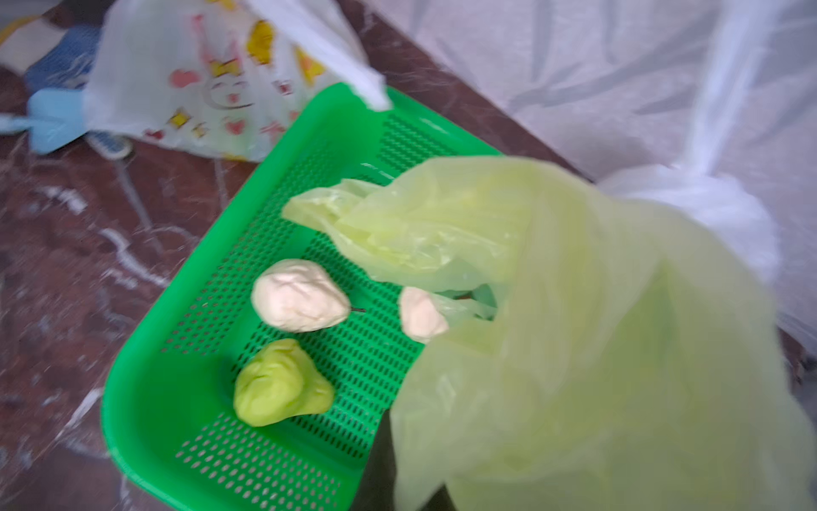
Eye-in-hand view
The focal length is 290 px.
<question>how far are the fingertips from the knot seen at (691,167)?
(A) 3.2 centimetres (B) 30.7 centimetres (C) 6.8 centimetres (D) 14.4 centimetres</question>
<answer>(B) 30.7 centimetres</answer>
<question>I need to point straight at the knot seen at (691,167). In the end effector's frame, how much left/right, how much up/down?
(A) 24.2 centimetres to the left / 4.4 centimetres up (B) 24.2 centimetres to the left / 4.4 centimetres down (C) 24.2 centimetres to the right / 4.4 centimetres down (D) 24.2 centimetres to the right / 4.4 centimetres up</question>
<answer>(D) 24.2 centimetres to the right / 4.4 centimetres up</answer>
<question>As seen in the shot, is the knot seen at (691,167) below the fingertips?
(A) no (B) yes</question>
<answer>(A) no</answer>
